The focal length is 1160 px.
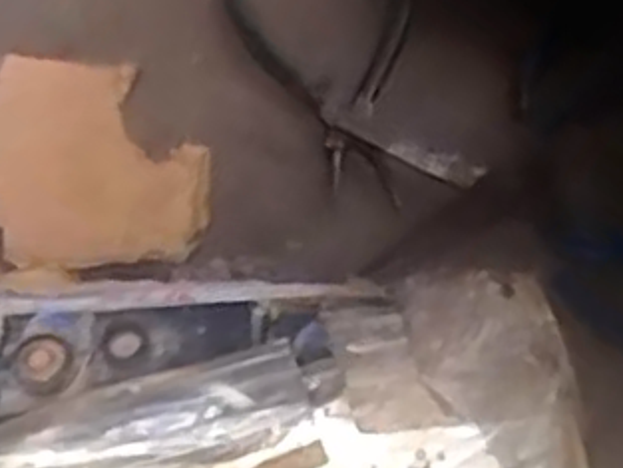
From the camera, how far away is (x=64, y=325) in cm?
33.5

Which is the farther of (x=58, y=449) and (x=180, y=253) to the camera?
(x=180, y=253)

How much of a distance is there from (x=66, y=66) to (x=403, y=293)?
1.104 ft

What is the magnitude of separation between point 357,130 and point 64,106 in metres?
0.147

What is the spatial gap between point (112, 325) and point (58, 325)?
0.016 metres

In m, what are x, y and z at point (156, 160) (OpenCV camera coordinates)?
(-0.076, -0.036, 0.575)

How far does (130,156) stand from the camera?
1.885 feet

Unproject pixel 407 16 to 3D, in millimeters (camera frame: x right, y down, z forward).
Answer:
(51, -116, 618)

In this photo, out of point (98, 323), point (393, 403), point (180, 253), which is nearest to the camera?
point (393, 403)

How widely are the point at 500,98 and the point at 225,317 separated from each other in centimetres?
29.5

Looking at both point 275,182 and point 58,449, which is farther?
point 275,182

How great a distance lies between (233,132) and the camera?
58.6 centimetres

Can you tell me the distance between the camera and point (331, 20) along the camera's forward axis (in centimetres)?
63.3

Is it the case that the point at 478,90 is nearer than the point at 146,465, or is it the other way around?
the point at 146,465

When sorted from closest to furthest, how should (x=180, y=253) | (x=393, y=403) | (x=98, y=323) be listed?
1. (x=393, y=403)
2. (x=98, y=323)
3. (x=180, y=253)

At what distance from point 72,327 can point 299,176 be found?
0.841 feet

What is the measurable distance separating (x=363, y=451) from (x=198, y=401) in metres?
0.044

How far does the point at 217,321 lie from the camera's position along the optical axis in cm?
33.6

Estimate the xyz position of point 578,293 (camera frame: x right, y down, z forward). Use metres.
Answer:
(0.124, 0.028, 0.539)

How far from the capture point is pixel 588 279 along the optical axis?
0.539 m

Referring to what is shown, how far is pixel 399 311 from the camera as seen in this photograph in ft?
1.007

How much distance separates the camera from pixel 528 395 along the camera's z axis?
0.995 feet

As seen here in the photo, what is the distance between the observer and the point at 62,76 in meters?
0.590
